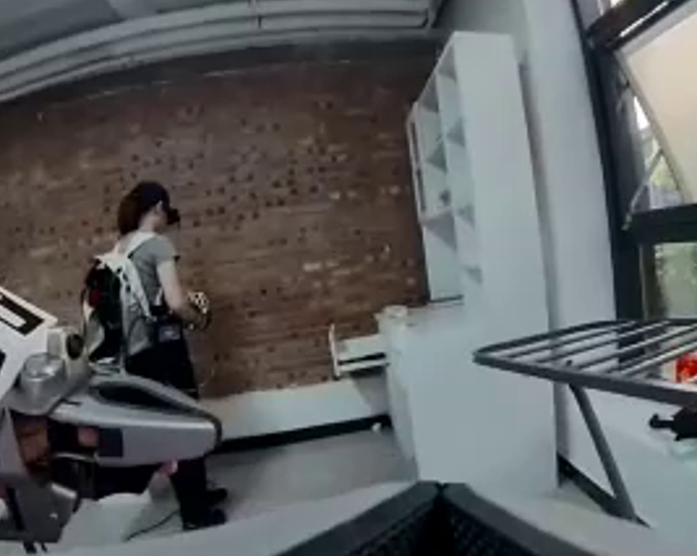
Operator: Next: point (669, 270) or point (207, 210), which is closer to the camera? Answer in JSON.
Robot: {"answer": "point (669, 270)"}
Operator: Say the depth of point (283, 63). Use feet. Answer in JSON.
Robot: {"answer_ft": 7.8}
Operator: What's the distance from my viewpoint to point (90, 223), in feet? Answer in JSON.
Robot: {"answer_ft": 7.7}
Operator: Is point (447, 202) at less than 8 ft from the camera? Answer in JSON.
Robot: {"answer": true}
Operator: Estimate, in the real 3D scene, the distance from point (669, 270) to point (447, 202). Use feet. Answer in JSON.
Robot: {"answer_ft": 3.5}
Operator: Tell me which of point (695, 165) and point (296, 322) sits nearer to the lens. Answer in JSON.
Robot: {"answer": "point (695, 165)"}
